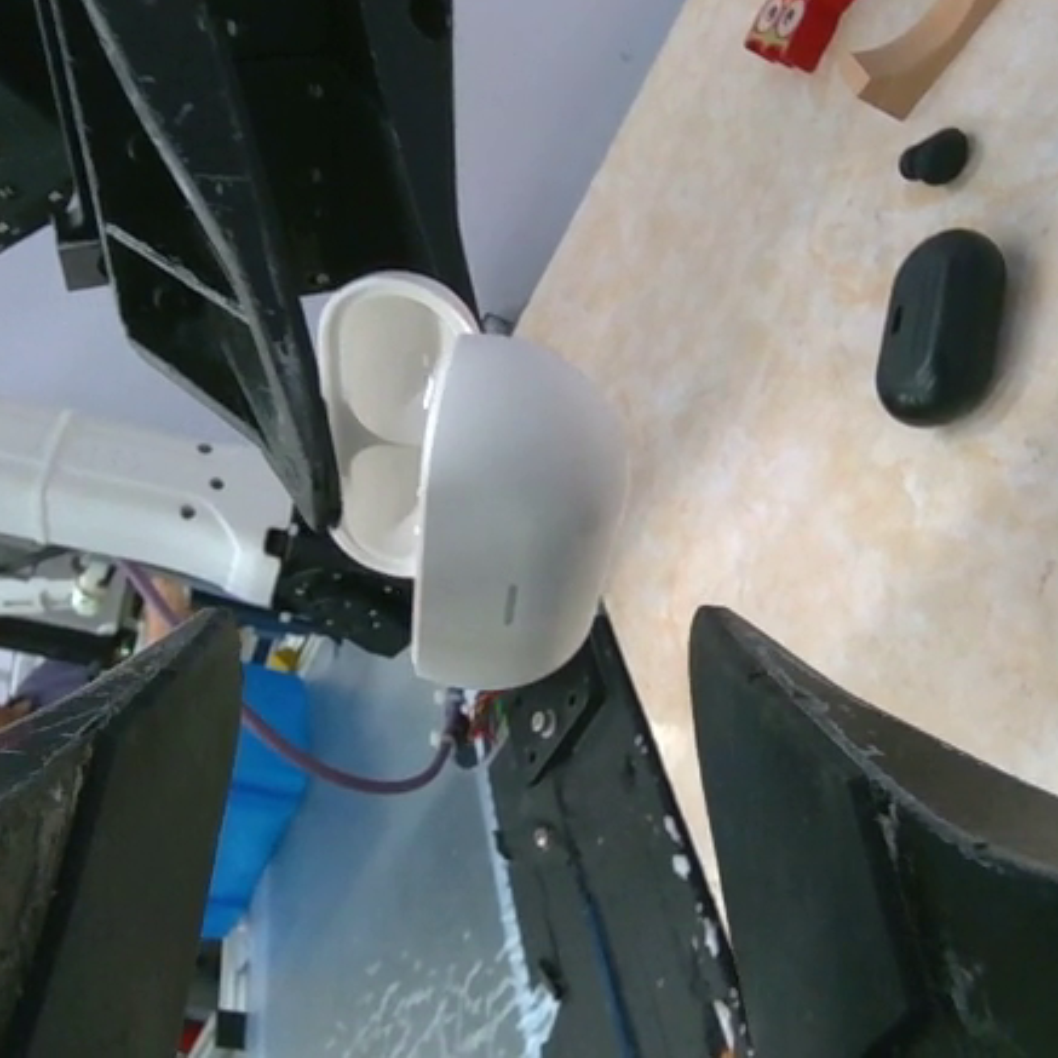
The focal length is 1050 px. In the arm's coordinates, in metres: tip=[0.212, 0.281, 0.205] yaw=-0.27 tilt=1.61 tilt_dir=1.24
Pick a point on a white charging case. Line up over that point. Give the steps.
White charging case: at (483, 458)
Where the gripper would land: (466, 628)
Gap right in the image ≈ 0.030 m
Gap up in the image ≈ 0.001 m
Image right, in the arm's axes = (cos(yaw), sin(yaw)) = (cos(-0.27), sin(-0.27)) = (0.964, -0.267)
Image up, in the arm's axes = (-sin(yaw), cos(yaw)) = (0.267, 0.964)
Move = gap right · image right + gap up · image up = 0.030 · (0.964, -0.267) + 0.001 · (0.267, 0.964) = (0.029, -0.007) m
Goal = tip + move = (0.212, 0.281) + (0.029, -0.007) = (0.241, 0.274) m
Length of the move = √(0.029² + (-0.007)²) = 0.030 m
Lined up already (within 0.02 m)? 0.030 ≥ 0.02, so no
